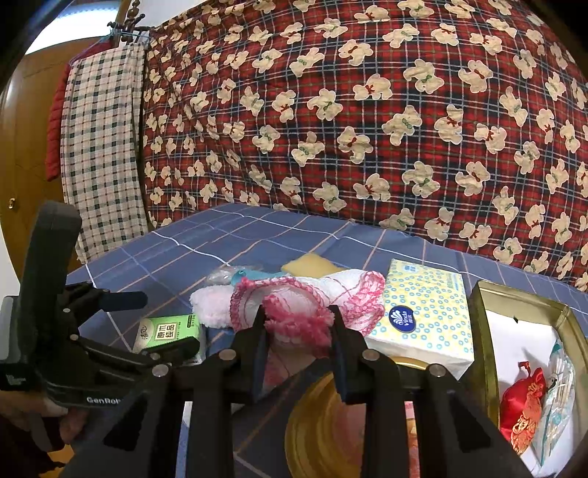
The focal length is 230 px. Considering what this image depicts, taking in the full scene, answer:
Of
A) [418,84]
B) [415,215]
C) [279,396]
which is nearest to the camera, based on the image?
[279,396]

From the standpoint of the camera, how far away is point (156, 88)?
1.903 ft

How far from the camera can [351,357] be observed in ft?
0.260

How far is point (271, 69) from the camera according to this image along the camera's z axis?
0.382m

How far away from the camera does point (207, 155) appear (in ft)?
2.052

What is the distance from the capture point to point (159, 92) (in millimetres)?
587

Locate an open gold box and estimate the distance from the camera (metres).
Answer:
[482,330], 0.142 metres

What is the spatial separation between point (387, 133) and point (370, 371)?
41.2cm

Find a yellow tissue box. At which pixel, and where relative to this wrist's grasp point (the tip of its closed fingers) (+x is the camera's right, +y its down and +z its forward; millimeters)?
[427, 305], offset (110, 8, 36)

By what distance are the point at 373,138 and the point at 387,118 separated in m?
0.050

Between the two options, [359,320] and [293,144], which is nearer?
[359,320]

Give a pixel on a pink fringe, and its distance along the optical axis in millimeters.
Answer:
(312, 293), 118 millimeters

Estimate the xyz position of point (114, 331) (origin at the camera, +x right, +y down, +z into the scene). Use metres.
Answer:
(-0.211, 0.090, 0.186)

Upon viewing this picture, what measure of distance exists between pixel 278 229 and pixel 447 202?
0.347 m

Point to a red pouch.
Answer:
(522,403)

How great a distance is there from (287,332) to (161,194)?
0.894m

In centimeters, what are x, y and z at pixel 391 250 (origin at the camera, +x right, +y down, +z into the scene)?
(16.7, -0.6, 37.6)

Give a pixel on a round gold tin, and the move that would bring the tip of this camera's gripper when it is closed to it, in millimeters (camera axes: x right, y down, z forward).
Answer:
[320,422], offset (11, 50, -38)

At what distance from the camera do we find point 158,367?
0.064 metres

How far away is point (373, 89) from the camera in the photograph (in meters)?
0.320

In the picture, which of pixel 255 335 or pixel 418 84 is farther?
pixel 418 84

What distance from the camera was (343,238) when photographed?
0.413 metres
